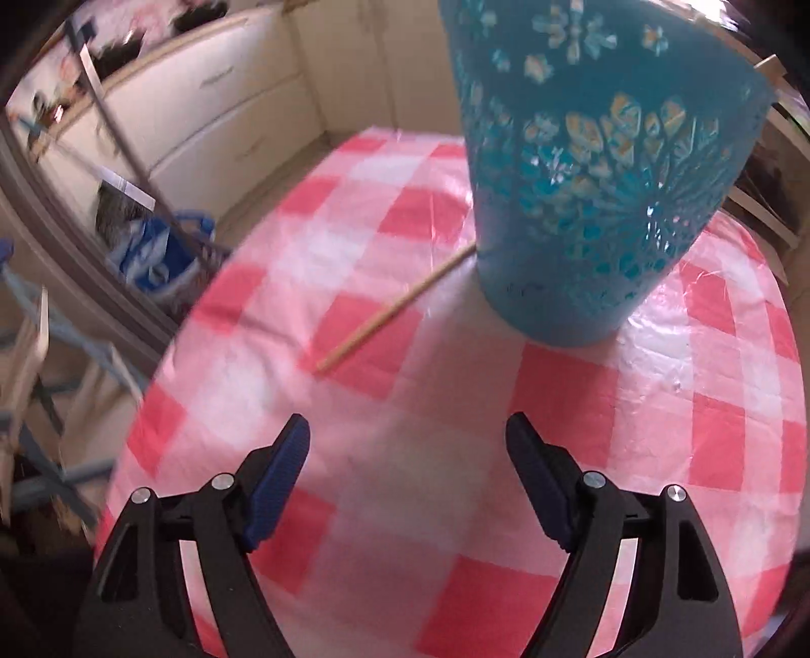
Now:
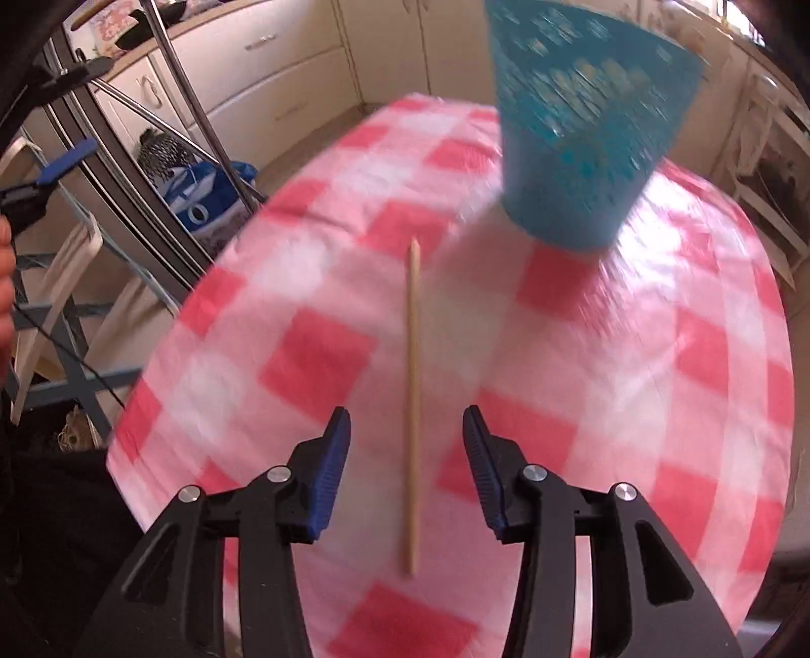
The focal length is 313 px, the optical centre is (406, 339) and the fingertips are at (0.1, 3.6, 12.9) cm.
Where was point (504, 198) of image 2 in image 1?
[484, 280]
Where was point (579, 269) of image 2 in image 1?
[581, 375]
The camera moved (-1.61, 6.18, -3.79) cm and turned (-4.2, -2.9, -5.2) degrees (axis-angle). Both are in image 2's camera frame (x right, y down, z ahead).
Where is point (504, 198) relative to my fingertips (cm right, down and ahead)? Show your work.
Match in image 1: (484, 280)
Lens distortion: too large to triangulate
Estimated depth ≈ 20.1 cm
Right of the camera ≈ 7.1 cm
Down from the camera ≈ -10.2 cm
From the fingertips = (right, down, depth) − fingertips = (7.1, -10.2, 20.1) − (0.1, 3.6, 12.9) = (7.0, -13.8, 7.2) cm
Between the fingers? no
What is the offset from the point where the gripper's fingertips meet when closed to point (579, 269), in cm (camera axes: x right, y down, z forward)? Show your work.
Match in image 1: (581, 375)
Lens distortion: too large to triangulate
Estimated depth ≈ 17.6 cm
Right of the camera ≈ 11.1 cm
Down from the camera ≈ -4.5 cm
From the fingertips = (right, down, depth) − fingertips = (11.1, -4.5, 17.6) − (0.1, 3.6, 12.9) = (11.0, -8.1, 4.7) cm
Between the fingers? no
